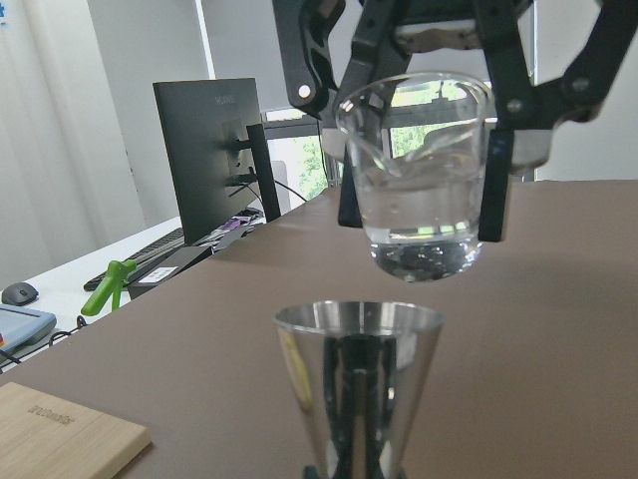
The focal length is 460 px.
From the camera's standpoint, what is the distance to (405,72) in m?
0.192

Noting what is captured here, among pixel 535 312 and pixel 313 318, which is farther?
pixel 535 312

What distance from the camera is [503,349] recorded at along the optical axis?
1.656 ft

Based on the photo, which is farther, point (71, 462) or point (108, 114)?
point (108, 114)

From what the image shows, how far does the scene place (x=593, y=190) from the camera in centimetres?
101.8

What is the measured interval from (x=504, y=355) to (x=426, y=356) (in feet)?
1.398

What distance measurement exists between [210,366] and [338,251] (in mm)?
381

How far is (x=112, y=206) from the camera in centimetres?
245.0

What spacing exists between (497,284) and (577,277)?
0.106 m

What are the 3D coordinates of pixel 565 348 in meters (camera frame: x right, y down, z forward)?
(0.261, 0.113, 0.491)

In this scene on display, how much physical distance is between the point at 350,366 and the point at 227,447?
36.4 centimetres

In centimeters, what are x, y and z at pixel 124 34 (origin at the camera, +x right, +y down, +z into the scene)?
(-97.0, -103.0, 229.6)

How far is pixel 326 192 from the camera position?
1376 mm

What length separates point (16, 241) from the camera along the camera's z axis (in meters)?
2.517

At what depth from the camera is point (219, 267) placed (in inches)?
34.65

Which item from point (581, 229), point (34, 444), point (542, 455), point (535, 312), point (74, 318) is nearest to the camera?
point (542, 455)

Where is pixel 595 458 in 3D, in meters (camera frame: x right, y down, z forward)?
(0.212, 0.166, 0.355)

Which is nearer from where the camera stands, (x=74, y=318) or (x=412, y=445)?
(x=412, y=445)

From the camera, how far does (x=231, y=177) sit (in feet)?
3.723

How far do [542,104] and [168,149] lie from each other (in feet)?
2.723

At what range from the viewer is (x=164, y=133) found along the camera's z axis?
0.883 metres

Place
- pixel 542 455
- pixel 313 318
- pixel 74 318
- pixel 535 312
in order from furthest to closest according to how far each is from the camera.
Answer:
pixel 74 318, pixel 535 312, pixel 542 455, pixel 313 318

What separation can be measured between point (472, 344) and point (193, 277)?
0.518 meters
